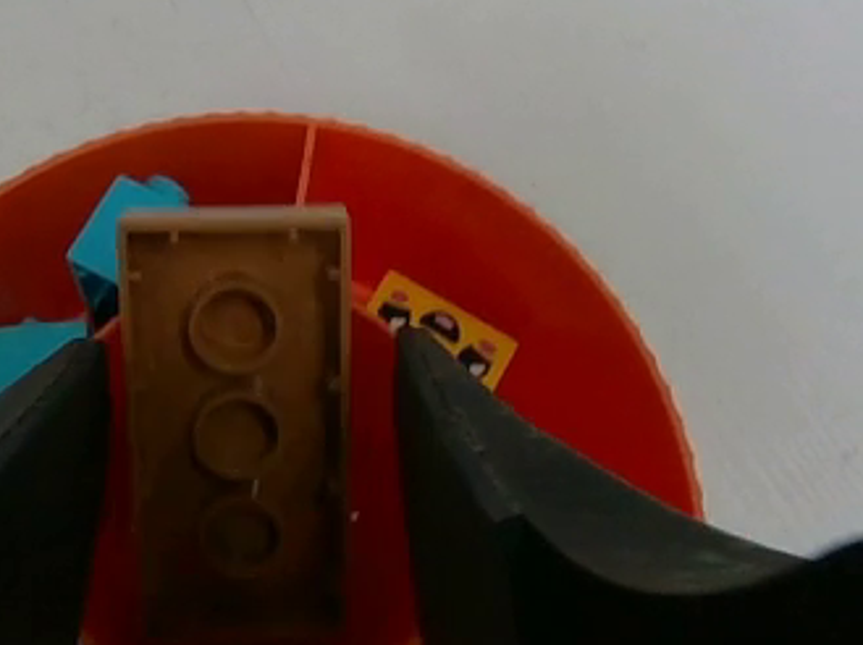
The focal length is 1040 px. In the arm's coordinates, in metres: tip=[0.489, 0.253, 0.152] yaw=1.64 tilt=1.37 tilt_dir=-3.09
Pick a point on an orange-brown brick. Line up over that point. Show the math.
Orange-brown brick: pixel (234, 439)
Where the gripper would land: (252, 359)
Error right in the image: about -0.002 m
Error up in the image: about -0.015 m
Image right, in the arm's axes = (cos(yaw), sin(yaw)) = (cos(1.64), sin(1.64)) = (-0.069, 0.998)
Image up, in the arm's axes = (-sin(yaw), cos(yaw)) = (-0.998, -0.069)
Move = error right * image right + error up * image up = -0.002 * (-0.069, 0.998) + (-0.015) * (-0.998, -0.069) = (0.015, -0.001) m
Goal = tip + move = (0.489, 0.253) + (0.015, -0.001) = (0.504, 0.252) m
Length of the move = sqrt(0.015^2 + (-0.001)^2) = 0.015 m
Lined up before moving (within 0.02 m)? 0.015 < 0.02, so yes
